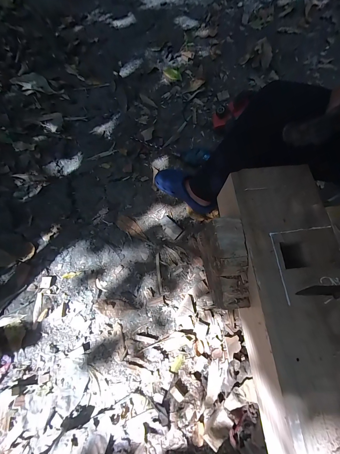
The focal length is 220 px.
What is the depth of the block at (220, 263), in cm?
43.9
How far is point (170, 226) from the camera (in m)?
0.828
